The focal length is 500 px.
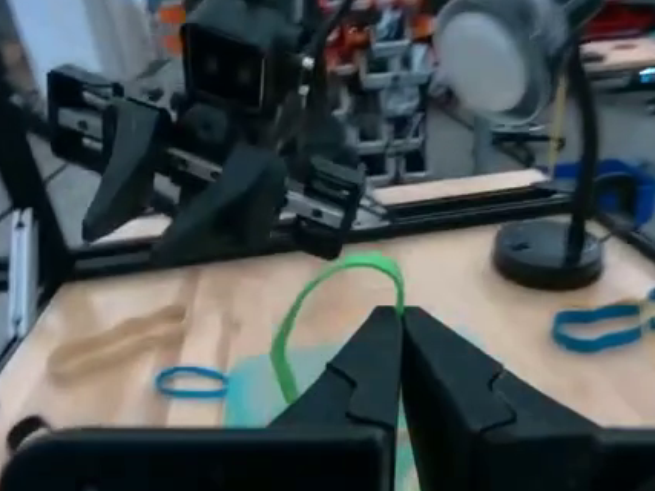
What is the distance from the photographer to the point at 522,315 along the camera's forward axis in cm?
50.2

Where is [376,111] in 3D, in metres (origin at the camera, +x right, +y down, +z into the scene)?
(0.219, -0.589, 2.173)

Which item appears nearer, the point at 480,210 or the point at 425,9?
the point at 480,210

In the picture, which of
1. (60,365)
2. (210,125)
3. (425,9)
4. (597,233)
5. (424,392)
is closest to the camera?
(424,392)

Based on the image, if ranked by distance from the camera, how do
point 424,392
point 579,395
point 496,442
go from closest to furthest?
point 496,442 → point 424,392 → point 579,395

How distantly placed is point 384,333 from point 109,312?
0.57 metres

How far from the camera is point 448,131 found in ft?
11.66

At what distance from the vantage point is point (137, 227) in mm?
758

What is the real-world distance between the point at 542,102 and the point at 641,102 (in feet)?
14.47

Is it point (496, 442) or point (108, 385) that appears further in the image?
point (108, 385)

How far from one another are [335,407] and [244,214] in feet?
0.68

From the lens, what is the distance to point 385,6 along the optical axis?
1.97 meters

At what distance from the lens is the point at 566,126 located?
11.113 ft

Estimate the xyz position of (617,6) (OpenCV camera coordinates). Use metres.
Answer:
(1.858, -1.526, 3.063)

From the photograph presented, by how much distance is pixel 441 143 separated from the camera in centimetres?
332.9

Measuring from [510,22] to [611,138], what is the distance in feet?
11.07

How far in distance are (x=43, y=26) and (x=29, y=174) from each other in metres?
4.59

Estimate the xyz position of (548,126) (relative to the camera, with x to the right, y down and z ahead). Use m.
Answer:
(1.476, -0.792, 3.234)

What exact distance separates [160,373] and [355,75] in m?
1.84

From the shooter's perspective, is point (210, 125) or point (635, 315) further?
point (635, 315)

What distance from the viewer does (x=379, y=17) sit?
6.519ft

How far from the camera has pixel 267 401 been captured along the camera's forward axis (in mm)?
392

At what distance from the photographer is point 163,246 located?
9.05 inches
